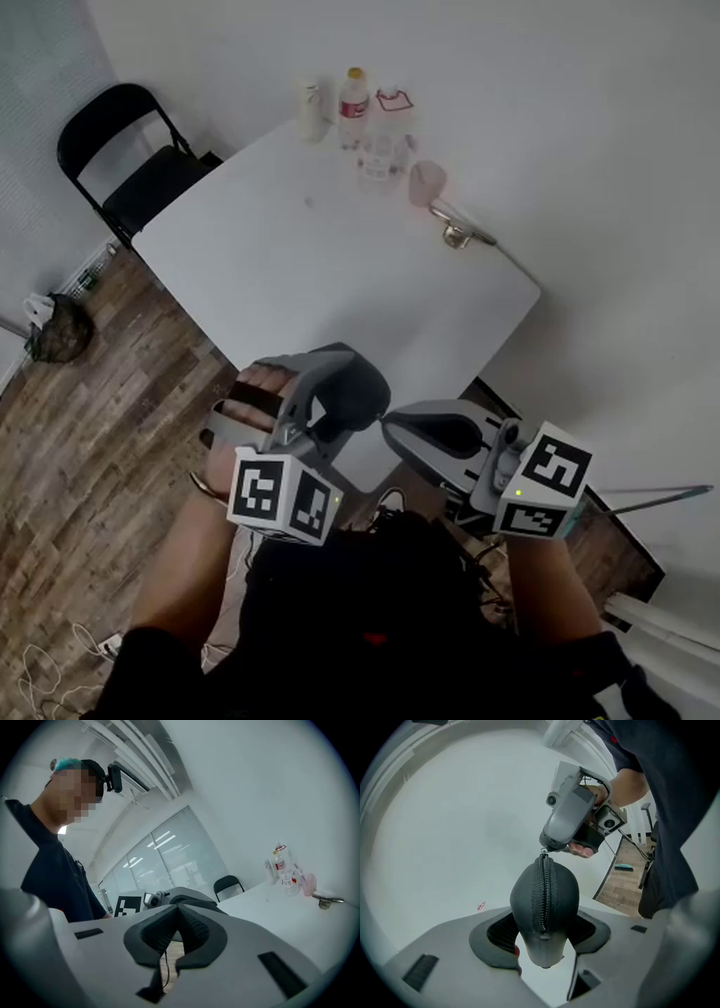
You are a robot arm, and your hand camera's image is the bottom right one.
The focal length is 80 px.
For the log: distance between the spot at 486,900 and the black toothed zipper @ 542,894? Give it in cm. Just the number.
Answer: 61.1
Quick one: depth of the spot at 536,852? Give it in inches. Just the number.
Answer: 24.3
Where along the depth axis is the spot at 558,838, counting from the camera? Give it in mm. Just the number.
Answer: 66
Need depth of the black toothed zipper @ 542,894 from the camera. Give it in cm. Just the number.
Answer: 6.9
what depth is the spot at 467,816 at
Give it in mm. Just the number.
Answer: 411
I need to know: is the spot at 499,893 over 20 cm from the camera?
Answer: yes
